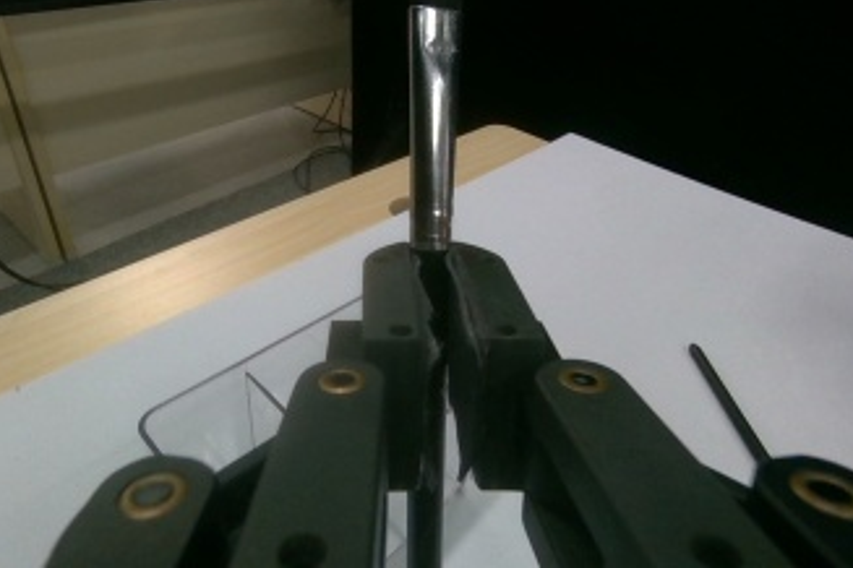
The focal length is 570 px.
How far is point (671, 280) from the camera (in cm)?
44.0
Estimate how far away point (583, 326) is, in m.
0.391
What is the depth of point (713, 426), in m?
0.326
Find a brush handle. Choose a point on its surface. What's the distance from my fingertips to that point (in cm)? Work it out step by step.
Where the fingertips would meet: at (428, 287), depth ≈ 11.2 cm
Brush handle: at (434, 24), depth ≈ 8.6 cm
Forward = object depth - fingertip depth = 8.6 - 11.2 = -2.6 cm
Right of the fingertips ≈ -0.1 cm
Down from the fingertips ≈ -4.2 cm
Straight-line distance = √(forward² + right² + down²) = √((-2.6)² + (-0.1)² + (-4.2)²) = 4.9 cm
